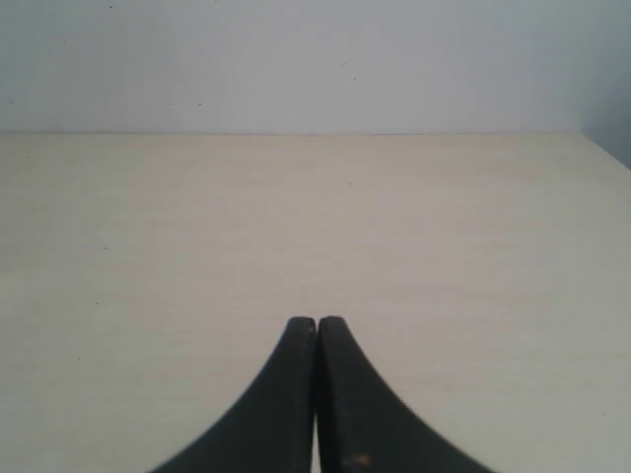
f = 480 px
**Question:** What distance separates the spot at pixel (314, 109) from the camera? Give it in centimeters. Just the number.
**Answer:** 66.5

**Question:** Out of the spot at pixel (385, 272) and the spot at pixel (22, 402), which one is the farther away?
**Answer:** spot at pixel (385, 272)

**Question:** Depth to the spot at pixel (444, 257), please. Give it in centimeters. Just the number.
**Answer:** 44.8

**Question:** Is distance camera to the spot at pixel (407, 226) smaller than 33 cm?
**Answer:** No

**Question:** The spot at pixel (401, 164) is how far from the spot at pixel (368, 84)? Give it in centimeters. Just the number.
**Answer:** 12.3

**Question:** For this image, determine the depth of the spot at pixel (368, 84). Give it in centimeters. Just the number.
**Answer:** 64.6

**Question:** What's the 3D distance the spot at pixel (314, 109) to the spot at pixel (22, 402)? Give it in centimeters. Just the number.
**Answer:** 47.9

